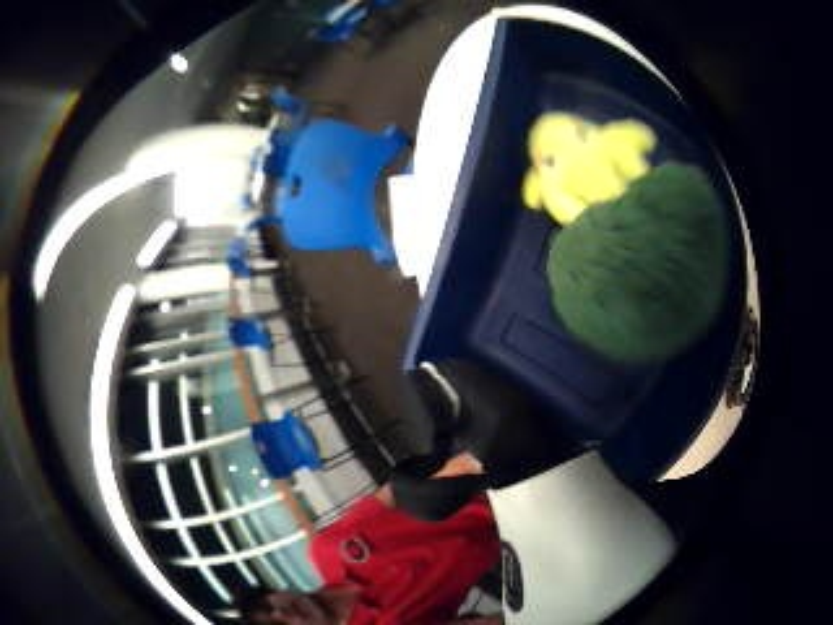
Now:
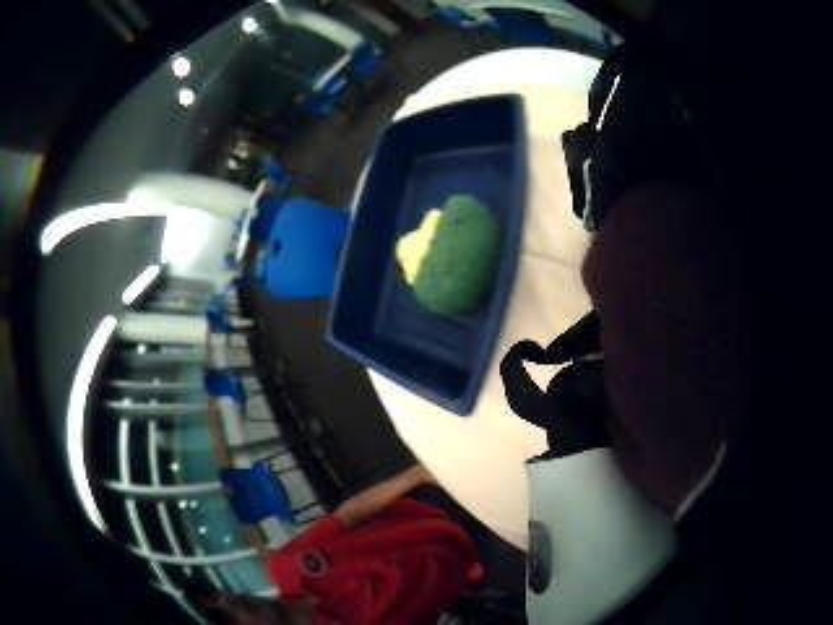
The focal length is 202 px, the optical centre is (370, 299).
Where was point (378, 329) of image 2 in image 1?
[477, 346]
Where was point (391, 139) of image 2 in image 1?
[513, 39]
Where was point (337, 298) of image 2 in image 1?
[433, 314]
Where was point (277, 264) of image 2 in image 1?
[300, 210]
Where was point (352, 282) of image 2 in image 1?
[460, 283]
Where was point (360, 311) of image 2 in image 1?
[459, 324]
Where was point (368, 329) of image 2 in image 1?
[462, 346]
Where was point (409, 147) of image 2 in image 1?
[538, 59]
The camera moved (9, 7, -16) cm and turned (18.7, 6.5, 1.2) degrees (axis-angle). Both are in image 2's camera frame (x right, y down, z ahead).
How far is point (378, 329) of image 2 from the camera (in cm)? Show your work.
Match in image 1: (477, 346)
Lens distortion: too large to triangulate
Depth ≈ 36.5 cm
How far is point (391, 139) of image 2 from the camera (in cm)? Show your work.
Match in image 1: (513, 39)
Lens distortion: too large to triangulate
Depth ≈ 32.1 cm
